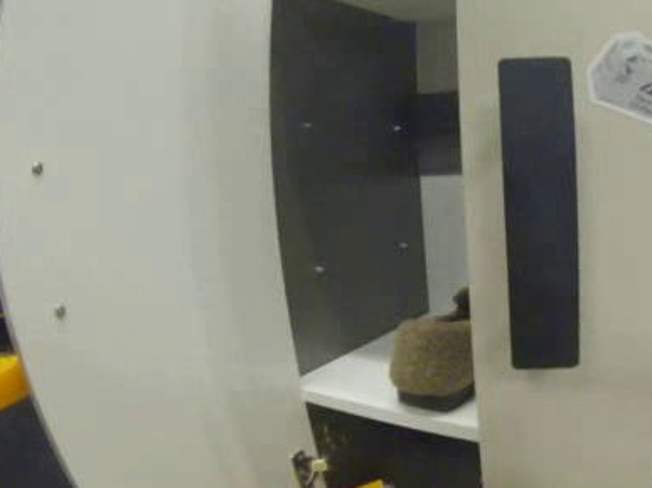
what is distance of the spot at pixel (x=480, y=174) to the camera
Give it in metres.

approximately 0.264 m

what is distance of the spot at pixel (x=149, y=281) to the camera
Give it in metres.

approximately 0.416 m

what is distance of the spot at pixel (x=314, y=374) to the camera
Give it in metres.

approximately 0.537 m

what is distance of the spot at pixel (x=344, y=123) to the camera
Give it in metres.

approximately 0.589 m

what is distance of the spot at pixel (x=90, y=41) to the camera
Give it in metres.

approximately 0.369 m

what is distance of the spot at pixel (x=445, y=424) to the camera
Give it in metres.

approximately 0.411 m

